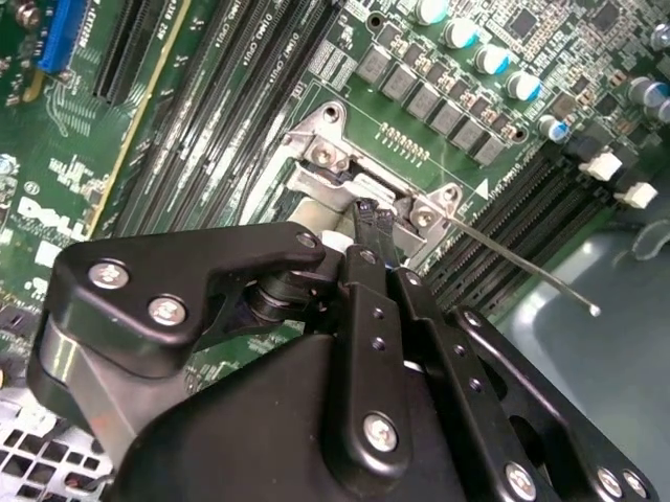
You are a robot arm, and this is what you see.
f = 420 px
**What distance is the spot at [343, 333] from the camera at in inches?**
around 3.4 inches

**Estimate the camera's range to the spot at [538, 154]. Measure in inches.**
around 6.1 inches

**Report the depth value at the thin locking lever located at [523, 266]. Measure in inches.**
around 7.1 inches

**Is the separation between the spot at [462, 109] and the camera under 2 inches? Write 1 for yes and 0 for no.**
0

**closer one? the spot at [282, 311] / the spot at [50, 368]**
the spot at [50, 368]

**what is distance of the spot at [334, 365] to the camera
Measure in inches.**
around 3.2 inches

